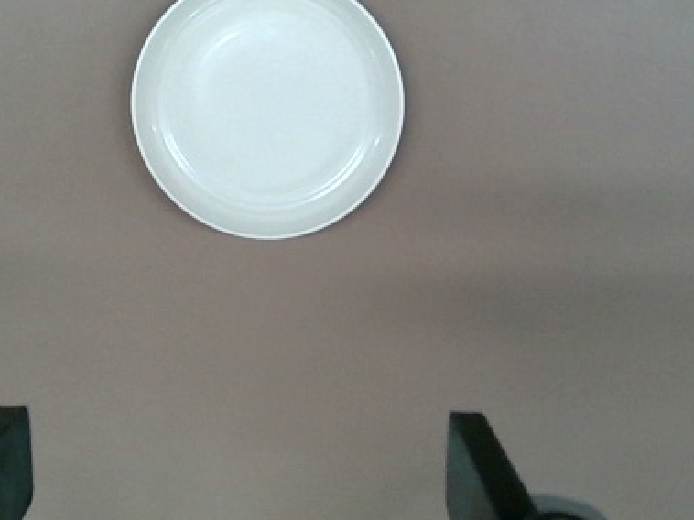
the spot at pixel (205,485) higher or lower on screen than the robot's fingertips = Lower.
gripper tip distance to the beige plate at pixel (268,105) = 38.6 centimeters.
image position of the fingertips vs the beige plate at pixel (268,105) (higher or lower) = Lower.
